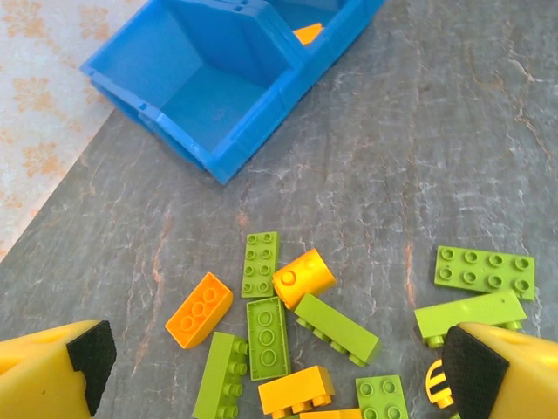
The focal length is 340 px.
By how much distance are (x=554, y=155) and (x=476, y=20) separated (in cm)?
19.1

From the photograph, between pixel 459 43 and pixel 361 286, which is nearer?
pixel 361 286

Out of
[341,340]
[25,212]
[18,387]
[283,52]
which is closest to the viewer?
[18,387]

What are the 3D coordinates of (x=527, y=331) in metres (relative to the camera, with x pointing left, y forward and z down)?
(-0.175, 0.234, 0.083)

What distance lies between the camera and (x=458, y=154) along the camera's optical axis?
0.312 m

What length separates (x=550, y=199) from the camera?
0.876 ft

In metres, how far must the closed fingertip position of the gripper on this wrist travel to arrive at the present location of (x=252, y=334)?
0.213

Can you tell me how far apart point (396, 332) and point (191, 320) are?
0.574 feet

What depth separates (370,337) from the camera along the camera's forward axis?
240 millimetres

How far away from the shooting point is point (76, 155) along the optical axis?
54.3 cm

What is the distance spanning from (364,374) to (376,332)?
3.2 cm

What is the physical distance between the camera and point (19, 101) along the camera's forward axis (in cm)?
46.9

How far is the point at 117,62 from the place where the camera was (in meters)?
0.447

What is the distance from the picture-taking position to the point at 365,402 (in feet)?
0.790

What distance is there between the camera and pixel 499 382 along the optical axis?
7.2 cm

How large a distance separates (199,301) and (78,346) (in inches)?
9.58

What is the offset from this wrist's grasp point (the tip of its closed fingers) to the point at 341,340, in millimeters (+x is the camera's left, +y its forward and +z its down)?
(-47, 152, 59)

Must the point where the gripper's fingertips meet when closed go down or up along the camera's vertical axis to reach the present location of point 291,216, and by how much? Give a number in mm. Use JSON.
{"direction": "up", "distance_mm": 28}

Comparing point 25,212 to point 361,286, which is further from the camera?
point 25,212

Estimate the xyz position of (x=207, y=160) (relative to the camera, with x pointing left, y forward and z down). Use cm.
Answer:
(6.7, 33.9, -5.0)

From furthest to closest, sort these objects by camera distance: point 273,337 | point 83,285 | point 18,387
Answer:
point 83,285 > point 273,337 > point 18,387

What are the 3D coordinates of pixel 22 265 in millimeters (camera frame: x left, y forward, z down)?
(349, 469, 76)

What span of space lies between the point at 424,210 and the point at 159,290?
0.274 meters

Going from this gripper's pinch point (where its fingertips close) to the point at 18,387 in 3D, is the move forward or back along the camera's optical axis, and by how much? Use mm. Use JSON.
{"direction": "back", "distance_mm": 33}

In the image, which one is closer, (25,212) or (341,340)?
(341,340)

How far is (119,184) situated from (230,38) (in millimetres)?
244

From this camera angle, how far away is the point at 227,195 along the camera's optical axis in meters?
0.391
